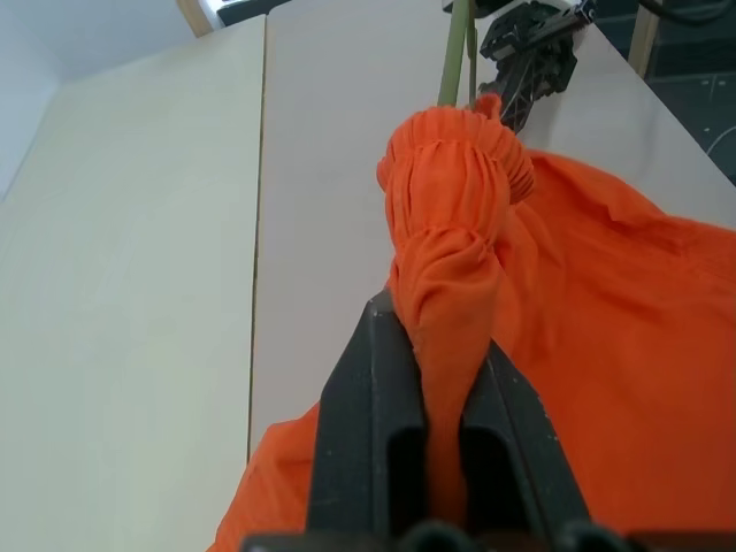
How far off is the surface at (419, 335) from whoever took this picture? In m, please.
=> Roughly 0.068 m from the viewpoint.
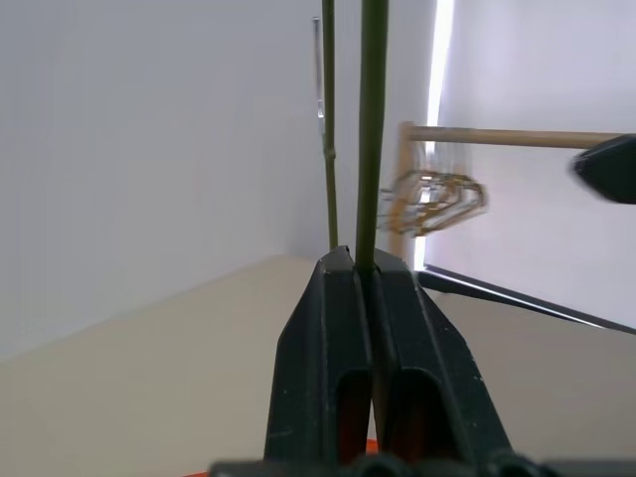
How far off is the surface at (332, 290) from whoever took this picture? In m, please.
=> Roughly 0.072 m from the viewpoint.
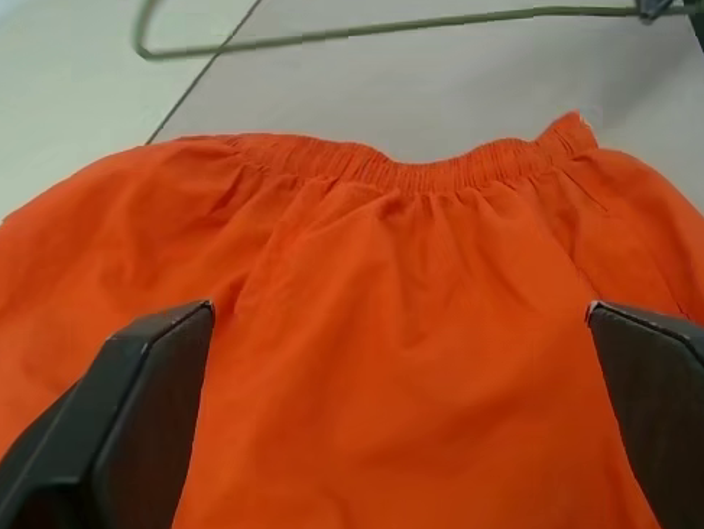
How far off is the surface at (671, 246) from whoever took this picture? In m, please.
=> Roughly 0.220 m from the viewpoint.
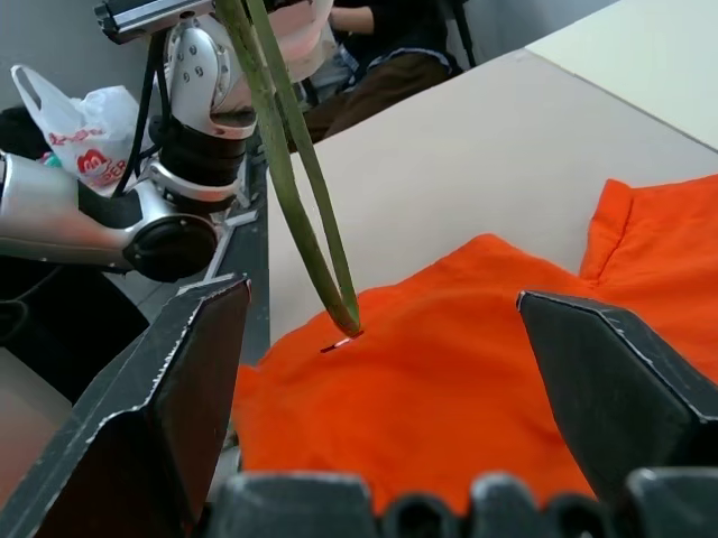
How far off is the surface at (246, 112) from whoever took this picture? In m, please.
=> Roughly 0.293 m from the viewpoint.
